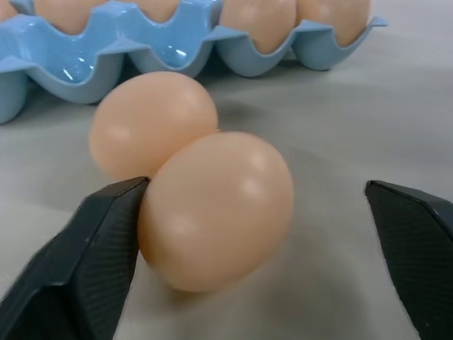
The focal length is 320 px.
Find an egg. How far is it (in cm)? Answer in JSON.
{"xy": [217, 204], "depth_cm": 7.8}
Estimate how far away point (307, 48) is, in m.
0.18
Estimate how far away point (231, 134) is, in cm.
9.3
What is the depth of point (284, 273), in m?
0.10
